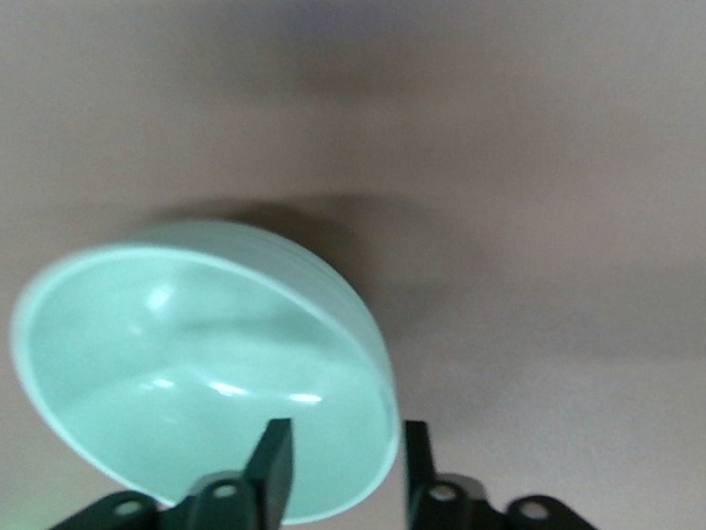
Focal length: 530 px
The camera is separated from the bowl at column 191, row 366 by 23.2 cm.
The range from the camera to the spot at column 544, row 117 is 16.6 cm.
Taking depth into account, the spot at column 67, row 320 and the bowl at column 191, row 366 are 5.7 cm apart.
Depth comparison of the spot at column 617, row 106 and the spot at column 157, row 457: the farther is the spot at column 157, row 457.
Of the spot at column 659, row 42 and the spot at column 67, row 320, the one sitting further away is the spot at column 67, row 320.
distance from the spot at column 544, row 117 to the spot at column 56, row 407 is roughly 19.7 cm
